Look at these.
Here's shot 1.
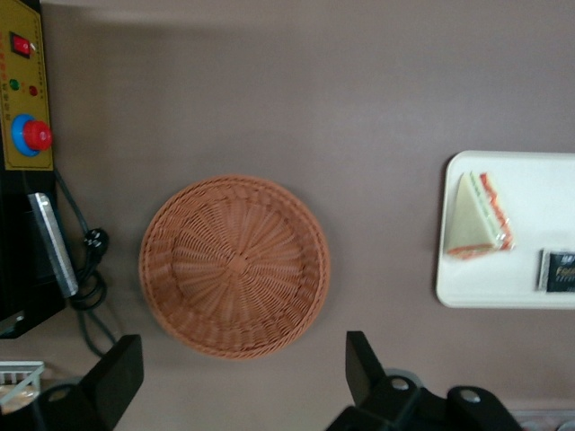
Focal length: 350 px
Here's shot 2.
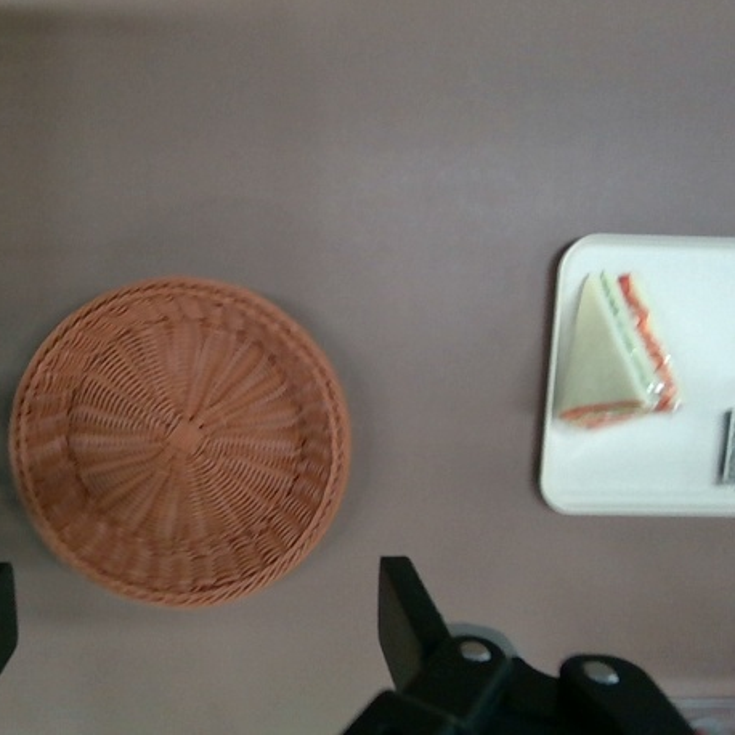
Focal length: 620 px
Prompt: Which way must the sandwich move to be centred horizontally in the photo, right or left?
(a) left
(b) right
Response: (a)

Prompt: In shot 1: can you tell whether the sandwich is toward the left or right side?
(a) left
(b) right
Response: (b)

